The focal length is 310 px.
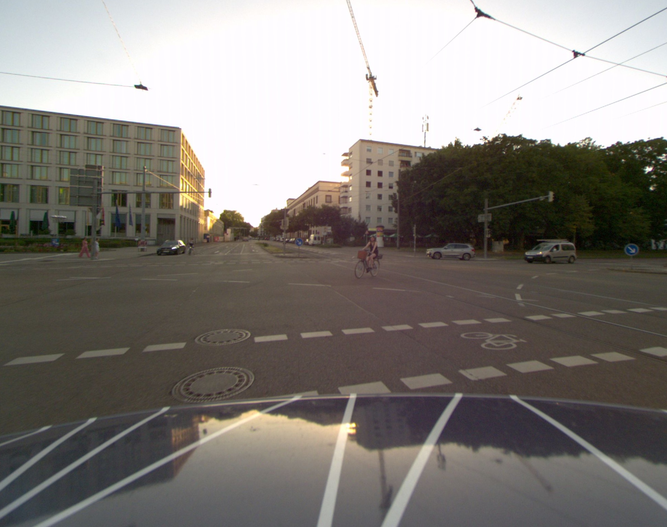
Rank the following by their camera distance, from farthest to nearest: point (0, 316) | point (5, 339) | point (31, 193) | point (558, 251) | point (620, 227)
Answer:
point (31, 193), point (620, 227), point (558, 251), point (0, 316), point (5, 339)

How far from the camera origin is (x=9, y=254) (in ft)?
86.7

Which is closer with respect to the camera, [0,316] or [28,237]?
[0,316]

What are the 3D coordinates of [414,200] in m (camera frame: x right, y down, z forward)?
(10.81, -8.27, 39.93)

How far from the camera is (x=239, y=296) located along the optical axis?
9218mm

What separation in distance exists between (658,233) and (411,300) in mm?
63951

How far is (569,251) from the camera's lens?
24.3 metres

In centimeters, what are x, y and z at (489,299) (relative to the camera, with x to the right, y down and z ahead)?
(466, 105, 907)

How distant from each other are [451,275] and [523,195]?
26097 mm

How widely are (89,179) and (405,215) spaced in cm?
3826

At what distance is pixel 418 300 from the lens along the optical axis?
872 centimetres

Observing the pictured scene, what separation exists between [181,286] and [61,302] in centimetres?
311

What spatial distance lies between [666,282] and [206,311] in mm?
18446

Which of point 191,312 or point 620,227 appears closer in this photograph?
point 191,312

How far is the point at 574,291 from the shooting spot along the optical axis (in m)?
10.1

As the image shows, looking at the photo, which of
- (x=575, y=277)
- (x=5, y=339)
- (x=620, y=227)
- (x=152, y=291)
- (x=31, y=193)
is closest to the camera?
(x=5, y=339)

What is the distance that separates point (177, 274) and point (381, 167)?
211 ft

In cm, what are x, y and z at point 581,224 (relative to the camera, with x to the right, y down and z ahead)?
(2931, -462, 3462)

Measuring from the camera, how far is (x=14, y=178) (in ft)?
180

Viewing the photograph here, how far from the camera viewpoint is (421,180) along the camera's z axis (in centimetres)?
4059

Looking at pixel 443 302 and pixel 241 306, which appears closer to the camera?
pixel 241 306

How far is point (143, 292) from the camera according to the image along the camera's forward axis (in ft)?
32.5

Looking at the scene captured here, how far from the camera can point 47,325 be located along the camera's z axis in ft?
21.2
